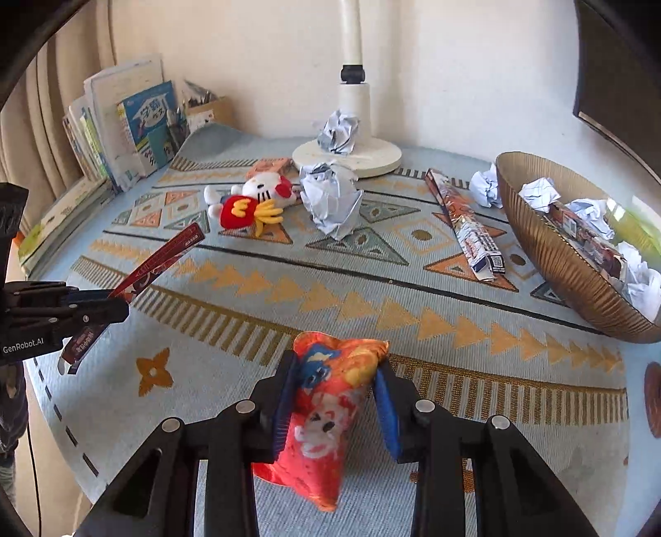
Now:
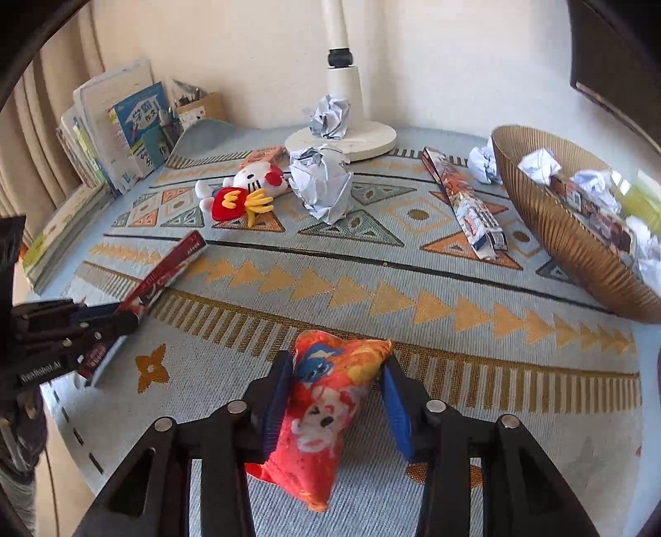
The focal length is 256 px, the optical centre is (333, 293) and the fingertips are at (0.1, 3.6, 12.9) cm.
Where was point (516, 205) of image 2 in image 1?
[515, 230]
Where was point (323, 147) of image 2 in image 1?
[332, 162]
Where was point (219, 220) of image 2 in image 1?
[227, 227]
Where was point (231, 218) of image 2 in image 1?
[239, 226]
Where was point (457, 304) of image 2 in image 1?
[457, 322]
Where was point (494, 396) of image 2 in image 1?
[491, 408]
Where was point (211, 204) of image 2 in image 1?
[220, 210]
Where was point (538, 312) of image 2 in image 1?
[531, 332]
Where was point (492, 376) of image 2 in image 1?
[488, 389]
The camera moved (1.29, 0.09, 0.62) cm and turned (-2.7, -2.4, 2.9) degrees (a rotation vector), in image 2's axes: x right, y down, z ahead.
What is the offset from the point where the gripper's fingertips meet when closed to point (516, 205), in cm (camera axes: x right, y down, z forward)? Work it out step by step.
Match in image 1: (515, 230)
Lens distortion: too large to triangulate
Depth by eye: about 14.9 cm
Right of the camera: about 14.0 cm
Down from the camera: about -6.7 cm
From the fingertips = (right, down, depth) - fingertips = (14.0, -6.7, 14.9) - (0.1, 3.6, 12.9) = (13.9, -10.3, 2.0) cm
Between the fingers? no
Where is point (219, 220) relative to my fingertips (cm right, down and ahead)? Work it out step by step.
Match in image 1: (227, 227)
Lens distortion: too large to triangulate
Depth by eye: about 20.6 cm
Right of the camera: about -10.1 cm
Down from the camera: about -6.5 cm
From the fingertips = (right, down, depth) - fingertips = (-10.1, -6.5, 20.6) - (0.1, 3.6, 12.9) = (-10.2, -10.1, 7.7) cm
Between the fingers? no
